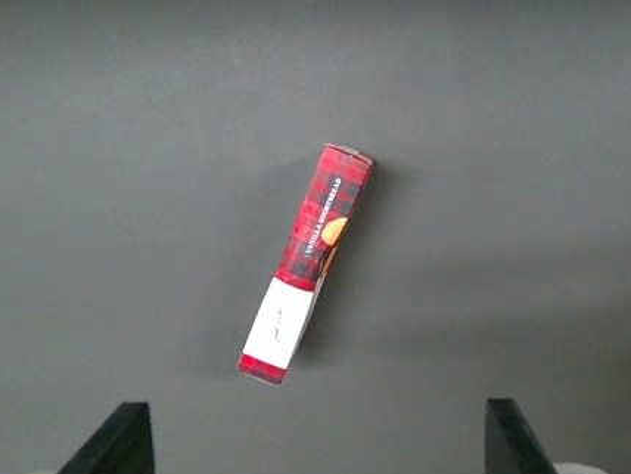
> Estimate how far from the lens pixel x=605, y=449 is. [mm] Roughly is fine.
572
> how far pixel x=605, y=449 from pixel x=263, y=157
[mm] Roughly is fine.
456
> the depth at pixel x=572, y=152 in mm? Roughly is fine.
518
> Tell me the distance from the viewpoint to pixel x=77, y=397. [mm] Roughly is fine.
611
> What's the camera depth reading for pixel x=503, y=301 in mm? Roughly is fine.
549
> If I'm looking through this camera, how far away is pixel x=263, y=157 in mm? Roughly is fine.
548
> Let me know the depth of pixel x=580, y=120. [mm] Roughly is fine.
513
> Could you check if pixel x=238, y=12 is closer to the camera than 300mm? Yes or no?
No.
